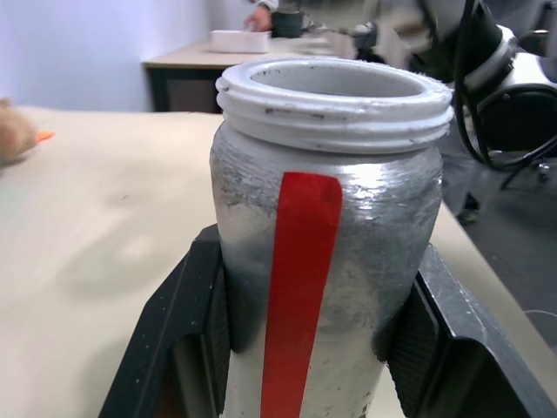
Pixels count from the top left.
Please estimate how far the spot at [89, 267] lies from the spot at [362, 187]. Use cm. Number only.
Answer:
31.8
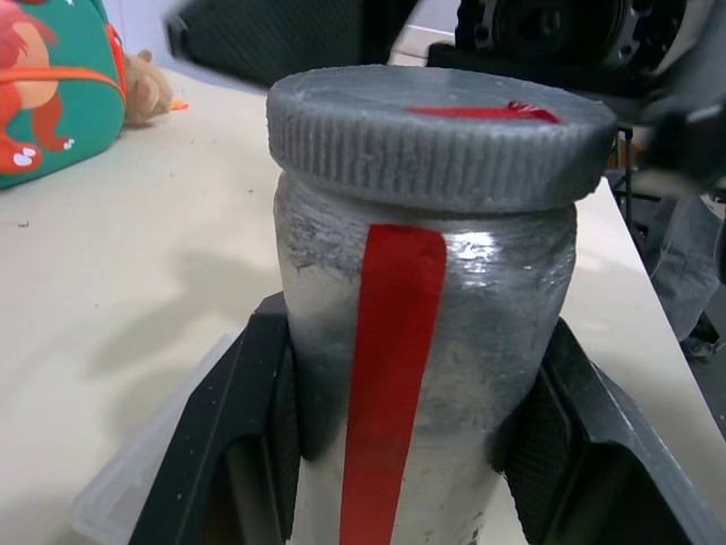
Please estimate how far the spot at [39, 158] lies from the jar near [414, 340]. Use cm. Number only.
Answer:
42.7
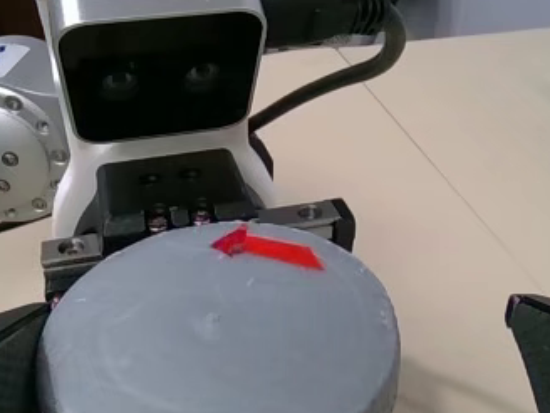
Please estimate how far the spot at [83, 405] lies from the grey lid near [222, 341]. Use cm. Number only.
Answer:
2.0
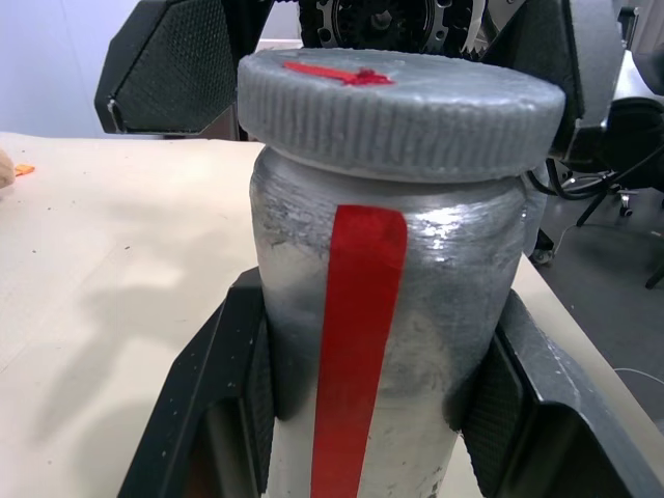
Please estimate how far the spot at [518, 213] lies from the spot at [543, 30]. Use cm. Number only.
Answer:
3.5
